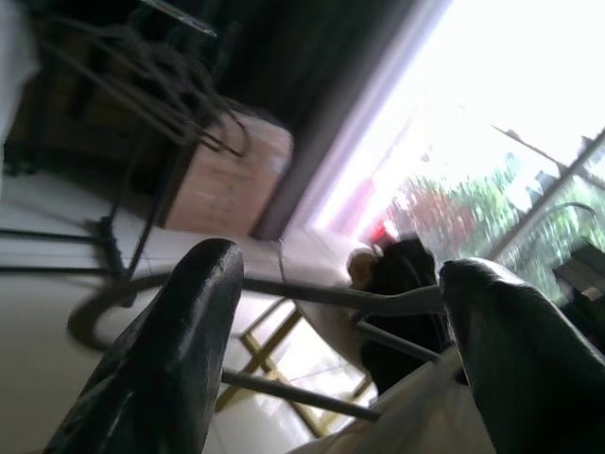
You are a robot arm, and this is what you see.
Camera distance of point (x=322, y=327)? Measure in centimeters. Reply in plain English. From the viewpoint of this photo, point (x=322, y=327) is 82.0 cm away.
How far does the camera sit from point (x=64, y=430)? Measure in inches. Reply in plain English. Seen from the camera, point (x=64, y=430) lies at a depth of 2.4 in.
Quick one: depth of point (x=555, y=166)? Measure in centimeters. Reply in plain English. The depth of point (x=555, y=166) is 138.6 cm.
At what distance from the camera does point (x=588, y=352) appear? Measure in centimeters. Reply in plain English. Point (x=588, y=352) sits 6.3 cm from the camera.
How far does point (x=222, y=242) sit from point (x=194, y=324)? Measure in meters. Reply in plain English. Measured in 3D, the distance from point (x=194, y=324) to point (x=222, y=242) is 0.032 m.
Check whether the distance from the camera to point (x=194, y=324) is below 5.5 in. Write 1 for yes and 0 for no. 1
